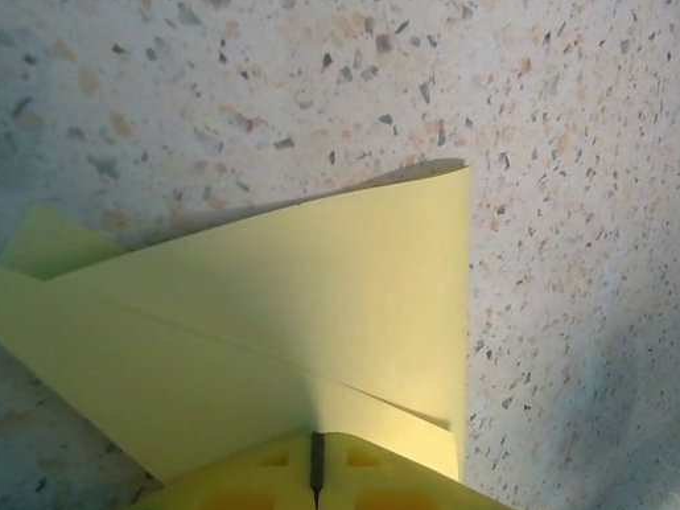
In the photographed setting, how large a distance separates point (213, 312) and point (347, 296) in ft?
0.084

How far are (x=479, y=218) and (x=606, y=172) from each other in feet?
0.182

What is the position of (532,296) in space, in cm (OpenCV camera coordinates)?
(4.9, 1.1, 13.3)

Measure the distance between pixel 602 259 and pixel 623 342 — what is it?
45 millimetres

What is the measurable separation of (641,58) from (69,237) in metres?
0.146

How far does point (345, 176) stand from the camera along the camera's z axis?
8.4 cm

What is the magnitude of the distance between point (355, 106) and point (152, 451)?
0.060 meters

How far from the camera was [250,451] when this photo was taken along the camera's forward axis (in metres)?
0.080

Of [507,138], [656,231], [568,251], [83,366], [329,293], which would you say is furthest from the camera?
[656,231]

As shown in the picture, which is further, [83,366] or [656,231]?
[656,231]

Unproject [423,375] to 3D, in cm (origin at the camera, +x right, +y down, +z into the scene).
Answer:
(1.8, 2.6, 10.9)

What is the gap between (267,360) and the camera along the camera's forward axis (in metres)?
0.081

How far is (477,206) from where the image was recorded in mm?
109

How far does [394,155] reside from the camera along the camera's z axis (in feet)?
0.295

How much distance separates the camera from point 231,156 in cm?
7.0

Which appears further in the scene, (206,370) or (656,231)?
(656,231)

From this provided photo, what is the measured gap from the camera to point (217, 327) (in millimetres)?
74

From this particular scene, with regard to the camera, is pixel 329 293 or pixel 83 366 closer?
pixel 83 366

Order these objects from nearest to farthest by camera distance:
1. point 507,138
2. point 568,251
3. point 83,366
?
point 83,366 → point 507,138 → point 568,251

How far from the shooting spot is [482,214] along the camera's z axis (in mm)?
111

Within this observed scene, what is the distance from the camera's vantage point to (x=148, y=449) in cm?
7.1

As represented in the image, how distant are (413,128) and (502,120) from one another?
2.6cm

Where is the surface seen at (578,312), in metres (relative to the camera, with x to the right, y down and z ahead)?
(0.069, 0.017, 0.152)
